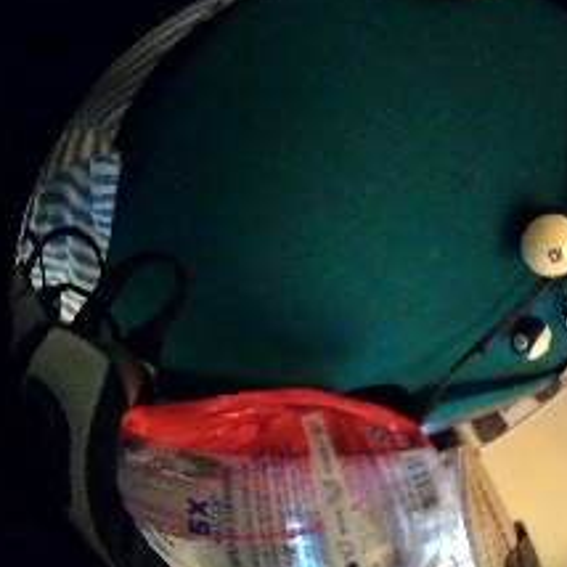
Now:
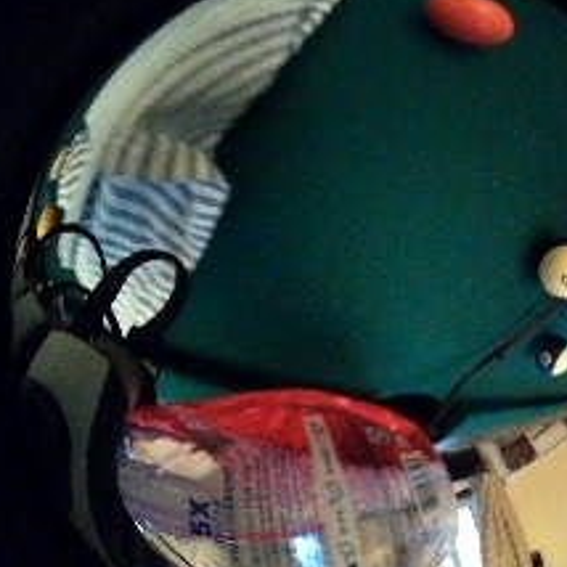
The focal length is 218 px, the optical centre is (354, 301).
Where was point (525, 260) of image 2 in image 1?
[506, 235]
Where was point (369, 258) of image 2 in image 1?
[308, 233]
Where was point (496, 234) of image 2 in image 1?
[475, 202]
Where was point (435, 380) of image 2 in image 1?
[403, 372]
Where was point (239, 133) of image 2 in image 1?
[155, 97]
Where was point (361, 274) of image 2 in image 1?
[300, 254]
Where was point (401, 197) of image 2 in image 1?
[349, 151]
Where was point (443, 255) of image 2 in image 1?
[407, 227]
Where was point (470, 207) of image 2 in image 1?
[442, 167]
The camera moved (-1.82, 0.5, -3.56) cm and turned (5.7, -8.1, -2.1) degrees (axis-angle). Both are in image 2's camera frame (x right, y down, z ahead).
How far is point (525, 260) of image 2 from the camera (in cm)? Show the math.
Match in image 1: (506, 235)
Lens distortion: too large to triangulate
Estimated depth ≈ 15.8 cm
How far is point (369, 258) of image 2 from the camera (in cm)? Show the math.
Match in image 1: (308, 233)
Lens distortion: small
Without the rotation = (308, 233) rotated by (-5.7, 8.1, 2.1) degrees = (342, 256)
Shift in x = 342 − 369 = -27 px
Pixels from centre = 342 − 354 = -12 px
Depth = (focal length × move right − pixels from centre × move ahead) / shift = (218 × (-1.82) − (-12) × (-3.56)) / (-27) = (-396.76 − 42.72) / (-27) = -439.48 / (-27) = 16.3 cm
